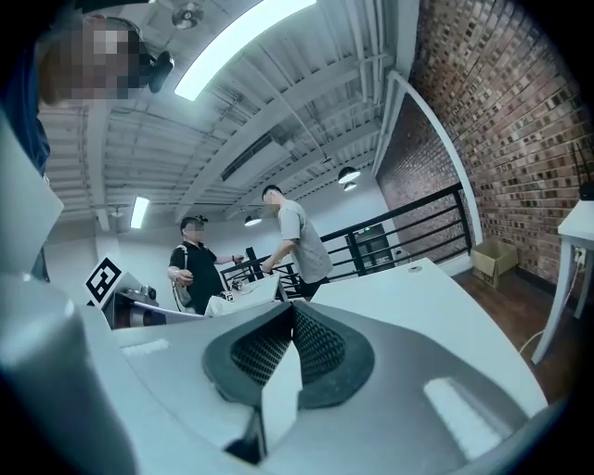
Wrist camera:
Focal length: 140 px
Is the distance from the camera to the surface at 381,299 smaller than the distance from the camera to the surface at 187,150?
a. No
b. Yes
b
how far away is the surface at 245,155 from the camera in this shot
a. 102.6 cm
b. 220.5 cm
b
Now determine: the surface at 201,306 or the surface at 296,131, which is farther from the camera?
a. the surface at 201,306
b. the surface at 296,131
b
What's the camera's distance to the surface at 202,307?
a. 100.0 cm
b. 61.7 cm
a
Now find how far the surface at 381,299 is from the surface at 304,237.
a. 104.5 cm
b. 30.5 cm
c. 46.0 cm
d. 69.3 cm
d
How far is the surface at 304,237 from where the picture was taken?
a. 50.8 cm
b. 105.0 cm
b
